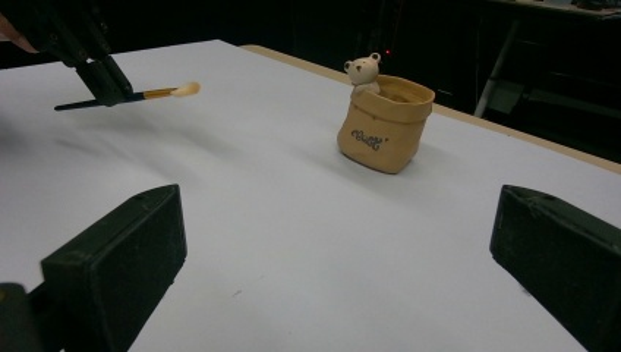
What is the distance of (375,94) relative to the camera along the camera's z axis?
11.37 inches

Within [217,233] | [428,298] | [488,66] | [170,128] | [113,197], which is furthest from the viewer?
[488,66]

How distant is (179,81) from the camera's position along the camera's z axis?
0.482 meters

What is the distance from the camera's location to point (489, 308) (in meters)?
0.205

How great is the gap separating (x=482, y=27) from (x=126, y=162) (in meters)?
1.794

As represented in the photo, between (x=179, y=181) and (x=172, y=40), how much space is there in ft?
3.687

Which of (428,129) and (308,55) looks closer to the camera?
(428,129)

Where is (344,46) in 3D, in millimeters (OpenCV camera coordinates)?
(187, -689, 1696)

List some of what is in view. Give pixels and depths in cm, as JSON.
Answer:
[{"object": "pot", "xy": [384, 125], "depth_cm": 29.3}, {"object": "brush", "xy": [164, 93], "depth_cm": 28.6}]

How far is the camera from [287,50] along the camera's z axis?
1617 mm

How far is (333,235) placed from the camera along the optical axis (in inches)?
9.78

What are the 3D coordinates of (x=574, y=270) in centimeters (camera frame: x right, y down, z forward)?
(5.5, 2.0, 6.6)

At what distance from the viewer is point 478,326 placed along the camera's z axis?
0.195 metres

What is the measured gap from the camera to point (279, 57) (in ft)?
2.258

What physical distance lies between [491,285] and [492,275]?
0.42 inches

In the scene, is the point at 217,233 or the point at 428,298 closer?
the point at 428,298

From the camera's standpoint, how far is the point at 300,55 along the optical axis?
1651 millimetres

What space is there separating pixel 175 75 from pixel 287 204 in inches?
13.73
